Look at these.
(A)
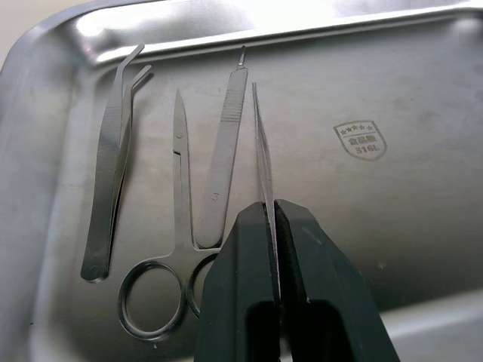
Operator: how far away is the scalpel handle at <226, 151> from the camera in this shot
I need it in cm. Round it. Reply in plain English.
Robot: The scalpel handle at <226, 151> sits about 12cm away.
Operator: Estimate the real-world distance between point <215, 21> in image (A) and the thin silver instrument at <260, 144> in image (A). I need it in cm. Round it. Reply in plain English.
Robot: Looks like 9cm.
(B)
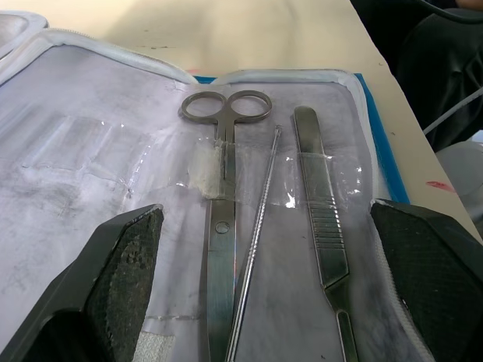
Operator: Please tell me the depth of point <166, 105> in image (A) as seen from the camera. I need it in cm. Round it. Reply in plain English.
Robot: 14cm or so.
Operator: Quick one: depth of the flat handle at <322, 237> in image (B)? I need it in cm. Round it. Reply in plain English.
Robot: The depth is 10cm.
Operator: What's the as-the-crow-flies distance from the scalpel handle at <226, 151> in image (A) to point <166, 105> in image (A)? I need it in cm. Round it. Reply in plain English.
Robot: Roughly 4cm in a straight line.
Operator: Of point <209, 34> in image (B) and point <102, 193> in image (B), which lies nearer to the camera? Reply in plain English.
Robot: Point <102, 193> in image (B) sits closer.
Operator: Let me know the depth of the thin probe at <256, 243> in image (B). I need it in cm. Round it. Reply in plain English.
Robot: It's about 10cm away.
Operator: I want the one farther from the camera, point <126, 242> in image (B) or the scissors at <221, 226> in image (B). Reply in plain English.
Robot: The scissors at <221, 226> in image (B) sits farther back.
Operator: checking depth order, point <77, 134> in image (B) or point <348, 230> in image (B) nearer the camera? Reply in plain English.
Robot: Point <348, 230> in image (B), by the look of it.
